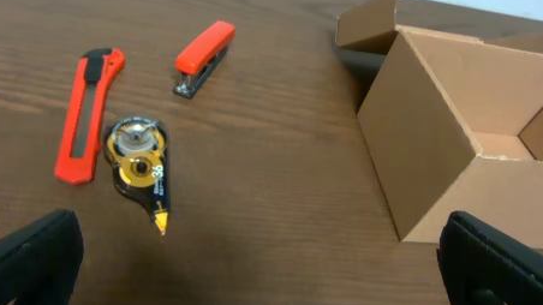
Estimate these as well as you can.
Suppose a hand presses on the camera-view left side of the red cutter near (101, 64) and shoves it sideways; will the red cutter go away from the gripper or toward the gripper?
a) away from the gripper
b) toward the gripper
b
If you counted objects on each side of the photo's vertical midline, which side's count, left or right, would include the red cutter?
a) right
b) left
b
